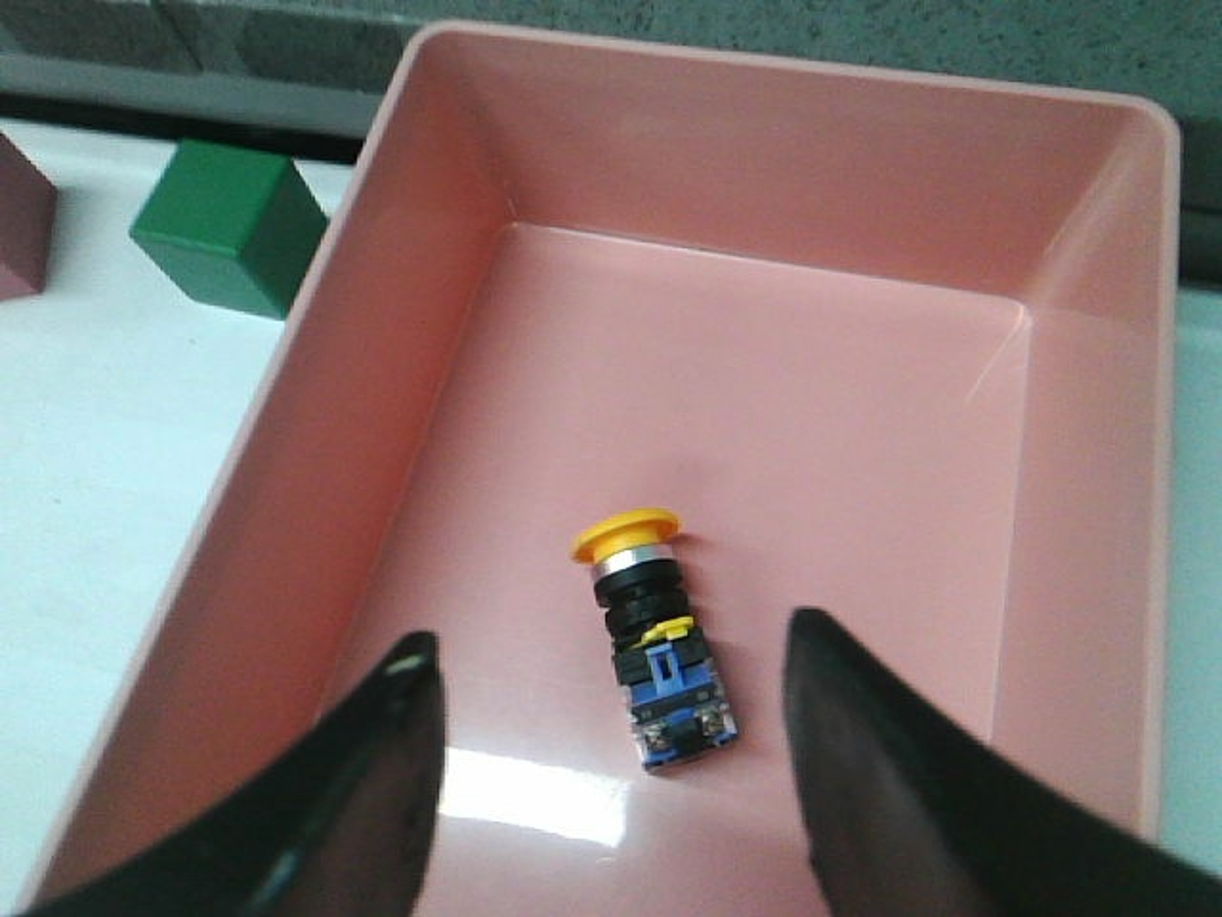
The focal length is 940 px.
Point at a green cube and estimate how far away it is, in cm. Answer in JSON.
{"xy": [231, 220], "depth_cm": 35.8}
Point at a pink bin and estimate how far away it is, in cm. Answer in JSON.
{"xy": [829, 310], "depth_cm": 37.0}
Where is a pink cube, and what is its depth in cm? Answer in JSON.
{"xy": [27, 211], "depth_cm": 41.2}
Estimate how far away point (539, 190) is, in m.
0.376
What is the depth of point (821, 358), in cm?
36.2
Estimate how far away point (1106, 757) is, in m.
0.226
